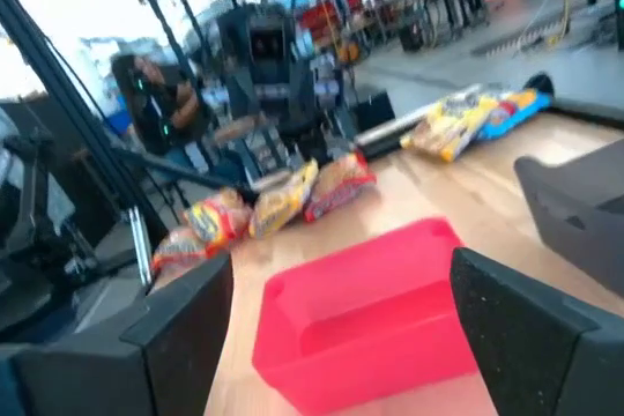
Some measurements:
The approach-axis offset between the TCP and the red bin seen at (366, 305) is 22.6 centimetres.
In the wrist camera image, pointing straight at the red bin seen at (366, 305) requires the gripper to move down.
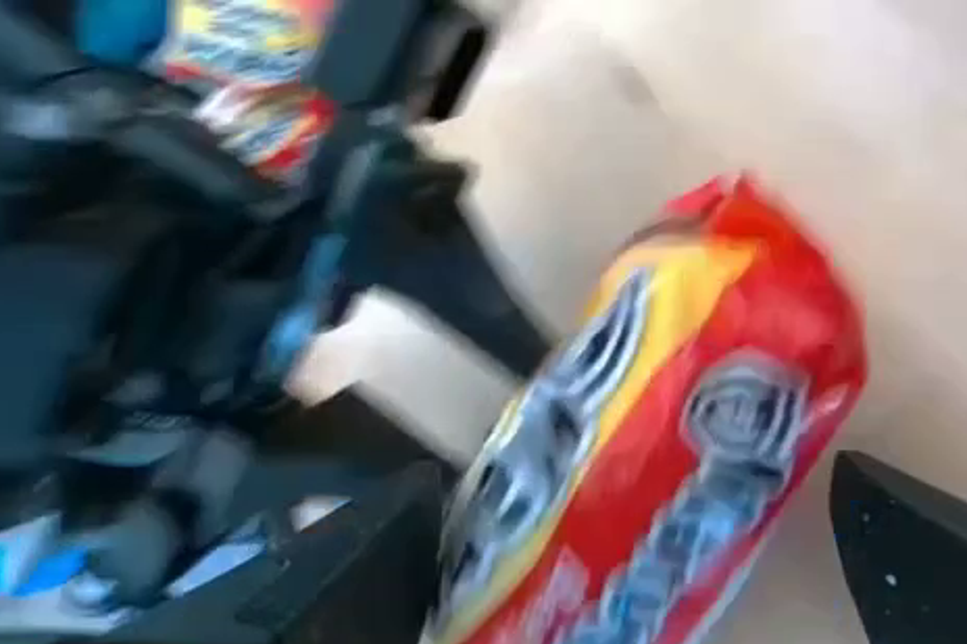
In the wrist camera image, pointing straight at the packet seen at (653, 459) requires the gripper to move up.
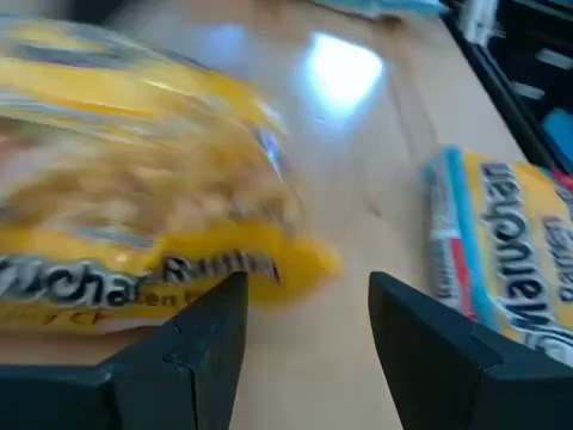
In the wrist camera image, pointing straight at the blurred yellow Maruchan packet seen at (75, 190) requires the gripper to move up.
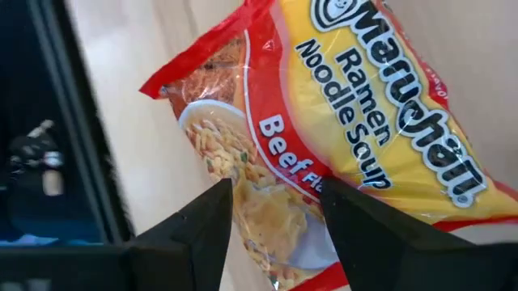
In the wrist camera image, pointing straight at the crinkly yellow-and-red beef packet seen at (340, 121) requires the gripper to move up.
